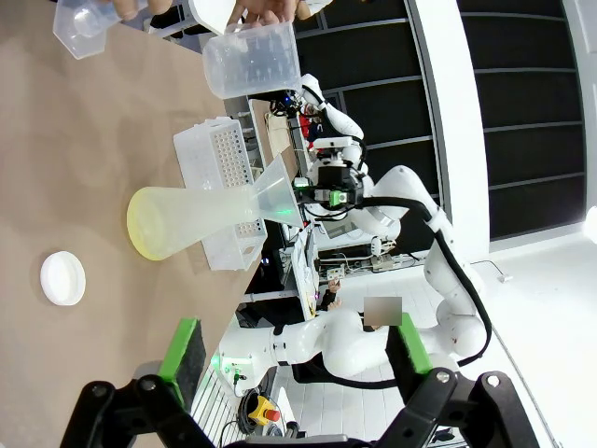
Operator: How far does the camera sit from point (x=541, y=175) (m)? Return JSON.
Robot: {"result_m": 4.06}
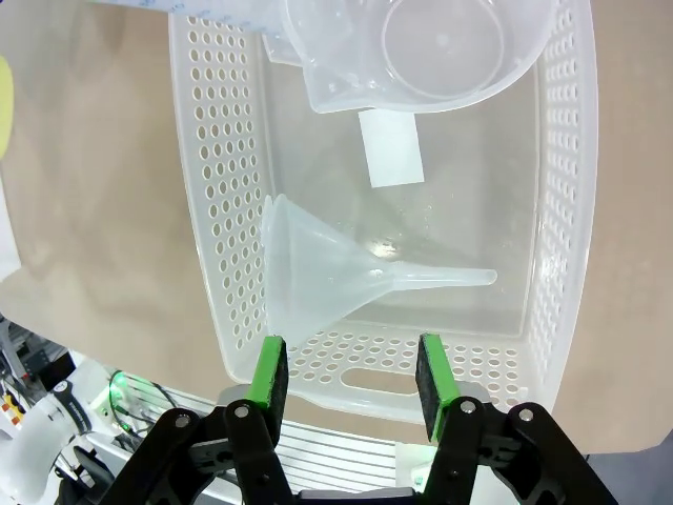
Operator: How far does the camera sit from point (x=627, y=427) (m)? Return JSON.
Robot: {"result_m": 0.25}
